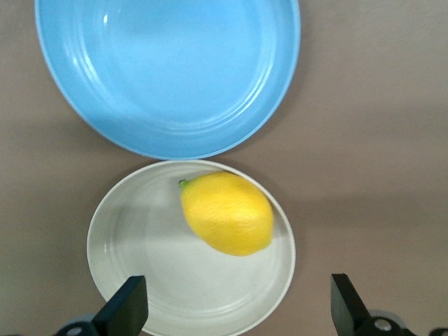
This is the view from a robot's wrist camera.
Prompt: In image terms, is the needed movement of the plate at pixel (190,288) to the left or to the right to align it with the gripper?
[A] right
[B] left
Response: A

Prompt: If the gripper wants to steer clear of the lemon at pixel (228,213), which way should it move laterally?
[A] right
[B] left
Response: A

